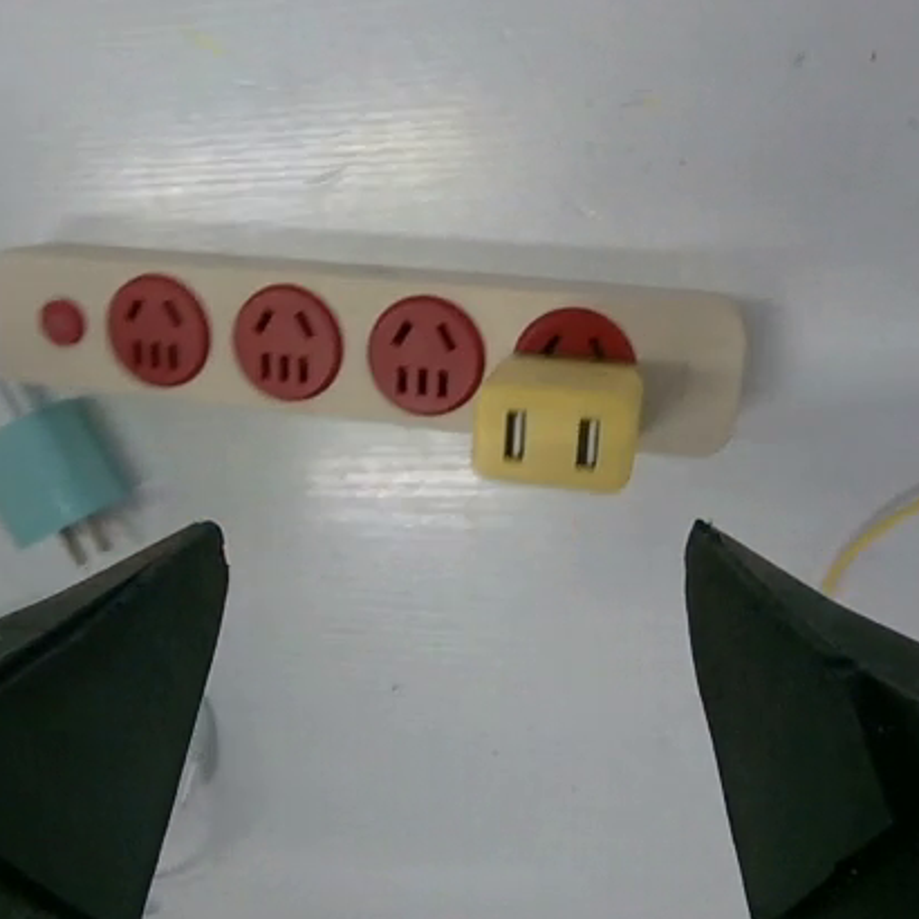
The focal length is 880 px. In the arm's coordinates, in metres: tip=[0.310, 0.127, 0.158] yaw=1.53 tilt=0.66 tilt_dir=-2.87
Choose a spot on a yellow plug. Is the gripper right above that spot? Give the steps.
Yellow plug: at (554, 422)
Where the gripper would land: (529, 444)
Error right in the picture ~ 0.006 m
Error up in the picture ~ 0.006 m
Picture right, in the arm's axes = (cos(yaw), sin(yaw)) = (cos(1.53), sin(1.53)) = (0.041, 0.999)
Picture up, in the arm's axes = (-sin(yaw), cos(yaw)) = (-0.999, 0.041)
Move = error right * picture right + error up * picture up = 0.006 * (0.041, 0.999) + 0.006 * (-0.999, 0.041) = (-0.006, 0.006) m
Goal = tip + move = (0.310, 0.127) + (-0.006, 0.006) = (0.304, 0.133) m
Distance to move = sqrt((-0.006)**2 + 0.006**2) = 0.008 m
Lined up (within 0.02 m)? 0.008 < 0.02, so yes
